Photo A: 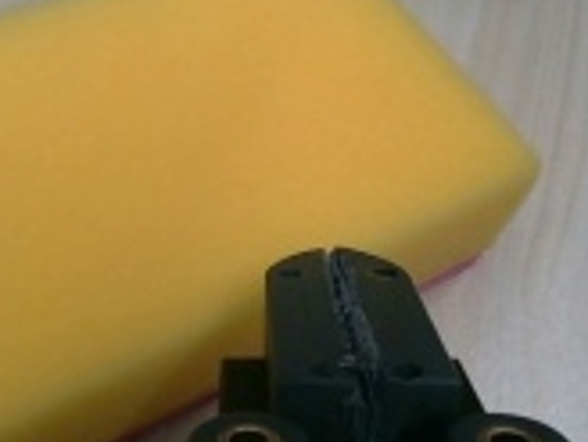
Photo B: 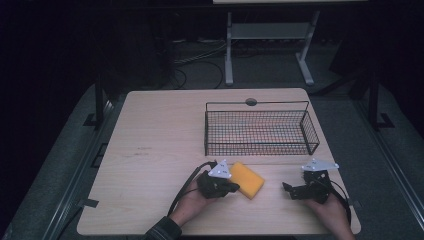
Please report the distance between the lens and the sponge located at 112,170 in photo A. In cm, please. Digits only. 11.9
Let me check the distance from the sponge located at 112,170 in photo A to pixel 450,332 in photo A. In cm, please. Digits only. 6.9
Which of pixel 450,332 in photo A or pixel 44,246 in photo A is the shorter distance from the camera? pixel 44,246 in photo A
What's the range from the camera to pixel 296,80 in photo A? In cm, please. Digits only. 13.4
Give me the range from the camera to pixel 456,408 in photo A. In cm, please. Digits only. 7.7
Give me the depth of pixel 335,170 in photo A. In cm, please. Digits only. 12.5
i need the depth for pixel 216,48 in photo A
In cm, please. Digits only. 13.6
